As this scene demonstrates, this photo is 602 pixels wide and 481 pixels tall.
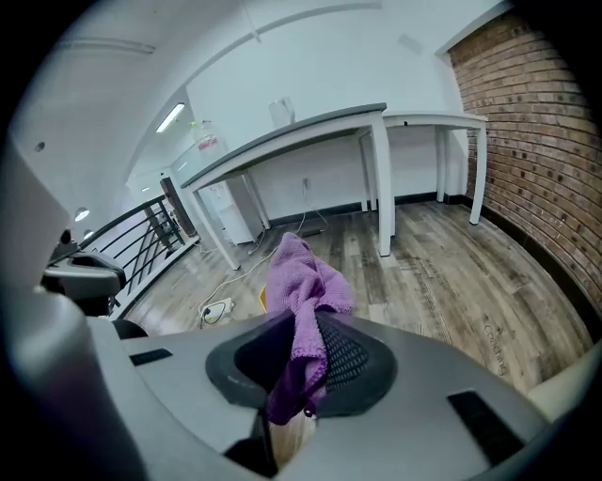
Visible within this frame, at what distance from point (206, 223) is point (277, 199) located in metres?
0.808

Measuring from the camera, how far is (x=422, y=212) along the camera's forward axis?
103.3 cm

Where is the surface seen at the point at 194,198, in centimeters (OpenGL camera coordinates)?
(-73.0, 28.9, -78.1)

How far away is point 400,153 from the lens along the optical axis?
0.996 meters

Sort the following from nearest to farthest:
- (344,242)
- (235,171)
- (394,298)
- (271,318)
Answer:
(271,318), (394,298), (344,242), (235,171)

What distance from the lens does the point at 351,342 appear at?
0.217 ft

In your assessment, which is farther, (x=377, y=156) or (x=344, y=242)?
(x=344, y=242)

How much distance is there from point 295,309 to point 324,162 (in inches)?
53.35

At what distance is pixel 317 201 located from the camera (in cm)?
142.8

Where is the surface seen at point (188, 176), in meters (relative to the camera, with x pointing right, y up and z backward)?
(-2.345, 1.340, -2.251)

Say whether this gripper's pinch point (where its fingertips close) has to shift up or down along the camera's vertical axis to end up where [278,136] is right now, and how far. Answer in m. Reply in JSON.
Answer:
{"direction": "up", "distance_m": 0.516}

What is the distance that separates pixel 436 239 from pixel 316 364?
1074 millimetres

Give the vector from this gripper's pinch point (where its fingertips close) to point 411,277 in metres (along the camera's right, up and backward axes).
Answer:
(0.531, -0.121, -0.486)

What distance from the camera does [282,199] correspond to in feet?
4.876

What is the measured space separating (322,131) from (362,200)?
37.68 inches

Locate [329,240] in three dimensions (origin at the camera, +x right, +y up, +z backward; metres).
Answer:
(0.193, 0.010, -1.085)

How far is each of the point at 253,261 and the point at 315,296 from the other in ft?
3.700

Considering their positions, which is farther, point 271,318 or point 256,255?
point 256,255

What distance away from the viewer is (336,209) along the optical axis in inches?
56.45

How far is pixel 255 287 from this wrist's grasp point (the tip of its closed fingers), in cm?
85.5

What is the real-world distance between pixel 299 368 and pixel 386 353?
78 millimetres

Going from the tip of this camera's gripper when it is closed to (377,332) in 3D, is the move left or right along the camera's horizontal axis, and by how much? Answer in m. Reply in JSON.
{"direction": "right", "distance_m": 0.047}

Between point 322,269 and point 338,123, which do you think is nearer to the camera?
point 322,269

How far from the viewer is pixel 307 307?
0.350 ft

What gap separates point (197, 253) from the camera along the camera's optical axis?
70.39 inches

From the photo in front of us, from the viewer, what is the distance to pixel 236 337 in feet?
0.190

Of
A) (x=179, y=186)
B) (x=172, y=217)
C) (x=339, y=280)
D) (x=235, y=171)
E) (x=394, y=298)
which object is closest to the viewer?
(x=339, y=280)
